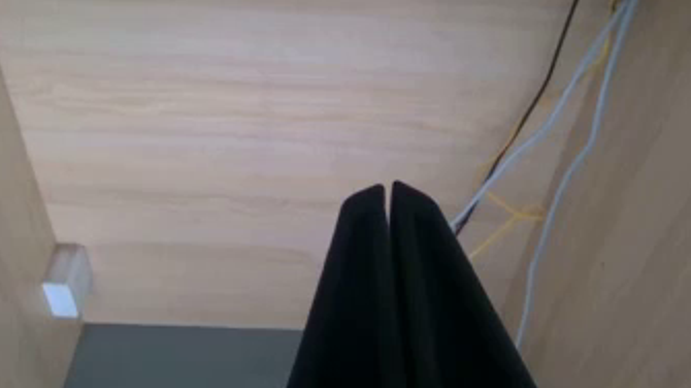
Operator: Quick one: point (225, 242) or point (108, 44), which is farther out from the camera? Answer in a sentence.
Robot: My answer is point (225, 242).
Operator: Which is at a greater distance from the camera, point (467, 93) or point (623, 380)? Tell me briefly.
Robot: Looks like point (467, 93).
Operator: How far from the camera would you say point (221, 42) is? A rough figure will do. Answer in a sentence.
Robot: Its depth is about 81cm.
Operator: Give the depth of point (149, 236) relative to the camera. A rough figure will do. Tell me briefly.
Robot: Roughly 102cm from the viewpoint.
Operator: Compute the depth of point (287, 215) in camera coordinates. A rough figure will do. Tell me briefly.
Robot: 100cm or so.
